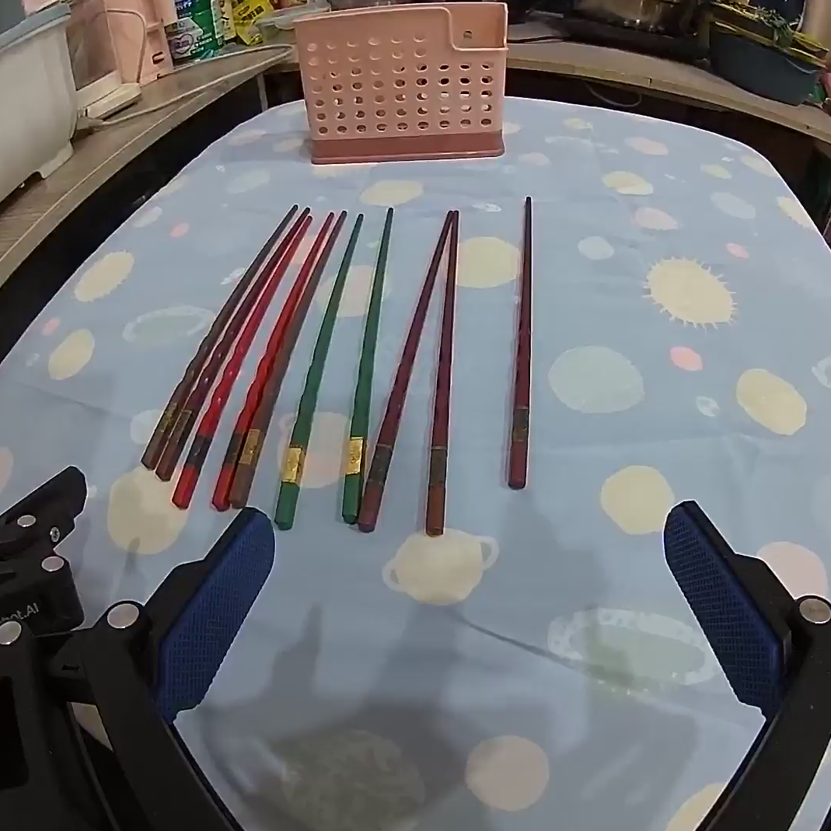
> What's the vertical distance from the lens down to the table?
190 mm
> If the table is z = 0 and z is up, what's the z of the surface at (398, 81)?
76 mm
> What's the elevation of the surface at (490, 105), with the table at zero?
47 mm
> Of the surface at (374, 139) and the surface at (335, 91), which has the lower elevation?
the surface at (374, 139)
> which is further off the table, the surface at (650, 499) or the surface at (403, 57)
the surface at (403, 57)
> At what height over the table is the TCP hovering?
67 mm
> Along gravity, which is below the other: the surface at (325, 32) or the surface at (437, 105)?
the surface at (437, 105)
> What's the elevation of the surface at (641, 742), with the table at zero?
0 mm
